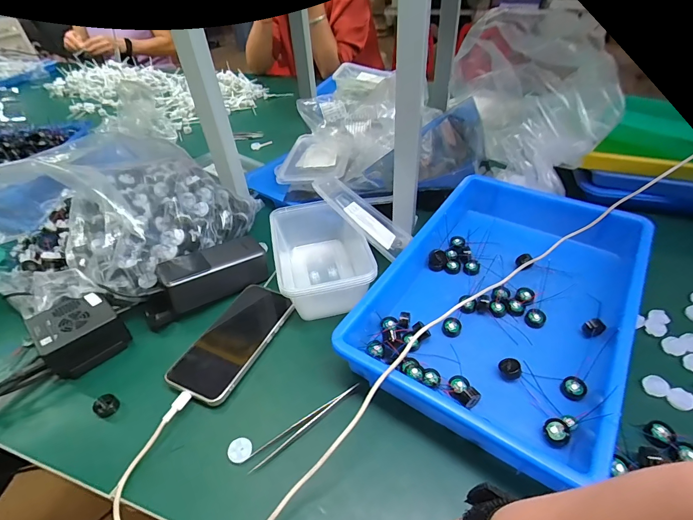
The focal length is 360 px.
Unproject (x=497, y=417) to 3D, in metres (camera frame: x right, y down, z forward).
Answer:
(0.148, 0.154, 0.349)

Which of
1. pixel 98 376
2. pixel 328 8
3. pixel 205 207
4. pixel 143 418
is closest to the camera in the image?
pixel 143 418

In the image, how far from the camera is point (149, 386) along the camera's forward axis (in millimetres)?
408

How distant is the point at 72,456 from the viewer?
351mm

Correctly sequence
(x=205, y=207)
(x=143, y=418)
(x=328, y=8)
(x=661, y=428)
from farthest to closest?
(x=328, y=8)
(x=205, y=207)
(x=143, y=418)
(x=661, y=428)

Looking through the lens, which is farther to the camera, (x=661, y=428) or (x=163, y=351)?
(x=163, y=351)

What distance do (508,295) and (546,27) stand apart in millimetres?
404

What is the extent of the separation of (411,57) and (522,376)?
14.31 inches

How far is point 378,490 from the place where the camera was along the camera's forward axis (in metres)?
0.313

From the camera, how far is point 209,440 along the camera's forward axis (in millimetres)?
361

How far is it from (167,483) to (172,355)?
0.144 metres

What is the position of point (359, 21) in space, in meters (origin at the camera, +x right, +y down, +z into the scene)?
(0.042, -0.755, 1.160)

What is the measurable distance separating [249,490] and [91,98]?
4.564 feet

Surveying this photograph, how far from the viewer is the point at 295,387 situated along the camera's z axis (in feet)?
1.307

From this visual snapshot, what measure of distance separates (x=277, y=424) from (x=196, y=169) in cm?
39.6

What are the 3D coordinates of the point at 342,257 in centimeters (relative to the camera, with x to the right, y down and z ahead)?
(-0.5, -0.4, 52.6)

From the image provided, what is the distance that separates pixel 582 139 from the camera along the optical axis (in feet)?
1.586

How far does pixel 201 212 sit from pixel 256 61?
0.985 m

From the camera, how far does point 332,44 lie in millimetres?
1128

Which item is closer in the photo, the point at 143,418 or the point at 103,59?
the point at 143,418

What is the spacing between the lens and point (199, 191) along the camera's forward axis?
0.540 meters

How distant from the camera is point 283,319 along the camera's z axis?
0.447m

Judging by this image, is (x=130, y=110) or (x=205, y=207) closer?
(x=205, y=207)
